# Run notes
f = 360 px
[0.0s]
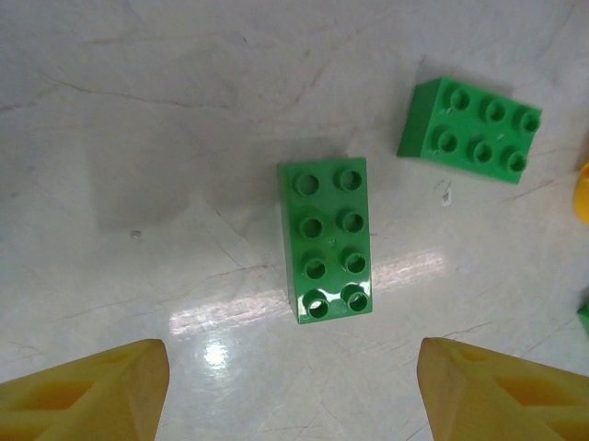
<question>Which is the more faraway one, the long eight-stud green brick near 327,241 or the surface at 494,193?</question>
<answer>The surface at 494,193</answer>
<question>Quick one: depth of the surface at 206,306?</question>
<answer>155 millimeters</answer>
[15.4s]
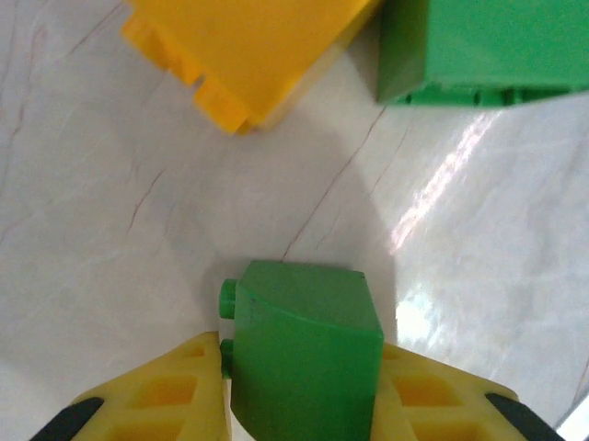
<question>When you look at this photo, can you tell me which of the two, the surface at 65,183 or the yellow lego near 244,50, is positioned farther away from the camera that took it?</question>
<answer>The surface at 65,183</answer>
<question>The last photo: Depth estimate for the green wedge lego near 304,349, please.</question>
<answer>67 millimeters</answer>
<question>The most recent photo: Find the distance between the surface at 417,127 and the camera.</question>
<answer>87 millimeters</answer>
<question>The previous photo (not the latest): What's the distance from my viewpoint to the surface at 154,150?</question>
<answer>139 millimeters</answer>
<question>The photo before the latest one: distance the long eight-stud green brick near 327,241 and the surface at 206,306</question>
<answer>60 millimeters</answer>
